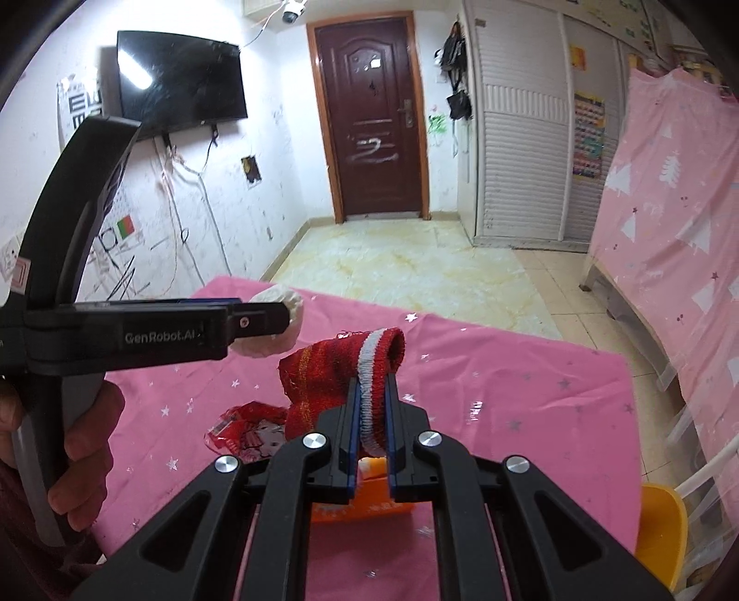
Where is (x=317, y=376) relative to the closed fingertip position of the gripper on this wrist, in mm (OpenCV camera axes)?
(-26, -7, 2)

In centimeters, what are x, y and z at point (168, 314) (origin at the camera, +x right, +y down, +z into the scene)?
(-6.9, 0.0, 7.8)

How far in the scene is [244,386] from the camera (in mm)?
245

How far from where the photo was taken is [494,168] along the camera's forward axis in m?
1.645

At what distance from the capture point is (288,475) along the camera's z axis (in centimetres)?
6.0

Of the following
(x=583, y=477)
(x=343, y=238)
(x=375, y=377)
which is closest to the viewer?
(x=375, y=377)

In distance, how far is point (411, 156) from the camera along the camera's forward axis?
7.326ft

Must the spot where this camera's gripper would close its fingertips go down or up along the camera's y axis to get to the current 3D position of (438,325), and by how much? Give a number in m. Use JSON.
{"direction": "up", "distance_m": 0.027}

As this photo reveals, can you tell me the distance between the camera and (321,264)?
2064mm

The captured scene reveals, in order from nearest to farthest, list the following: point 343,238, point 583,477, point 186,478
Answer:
point 583,477, point 186,478, point 343,238

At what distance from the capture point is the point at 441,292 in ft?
5.378

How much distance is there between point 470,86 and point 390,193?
1309 mm

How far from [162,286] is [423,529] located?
49.45 inches

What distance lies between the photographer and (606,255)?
1204mm

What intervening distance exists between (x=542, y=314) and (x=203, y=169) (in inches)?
78.30

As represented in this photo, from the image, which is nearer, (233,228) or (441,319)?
(441,319)

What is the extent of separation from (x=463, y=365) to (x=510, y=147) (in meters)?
1.965

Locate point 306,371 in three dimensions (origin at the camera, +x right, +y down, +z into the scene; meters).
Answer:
(-0.032, 0.028, 0.136)

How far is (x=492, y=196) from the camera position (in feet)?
5.852

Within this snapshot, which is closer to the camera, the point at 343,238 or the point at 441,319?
the point at 441,319

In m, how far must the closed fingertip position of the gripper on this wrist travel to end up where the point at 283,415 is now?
0.089

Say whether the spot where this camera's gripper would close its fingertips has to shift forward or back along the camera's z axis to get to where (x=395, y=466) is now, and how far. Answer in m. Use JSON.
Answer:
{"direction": "back", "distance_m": 0.059}

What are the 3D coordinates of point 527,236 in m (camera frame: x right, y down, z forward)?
(1.243, -0.621, 1.941)

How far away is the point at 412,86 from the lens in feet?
5.950

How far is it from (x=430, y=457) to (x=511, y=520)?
3.0 centimetres

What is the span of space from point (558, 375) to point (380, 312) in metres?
0.196
